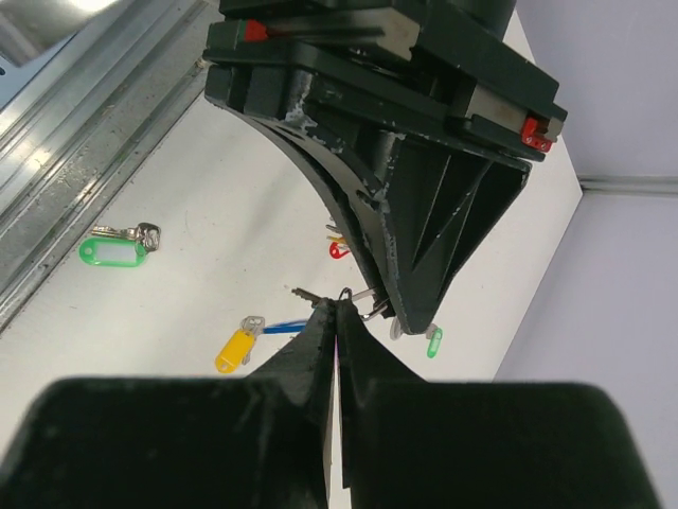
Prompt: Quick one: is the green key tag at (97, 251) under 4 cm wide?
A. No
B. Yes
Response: B. Yes

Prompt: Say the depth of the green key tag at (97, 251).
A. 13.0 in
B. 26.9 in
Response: A. 13.0 in

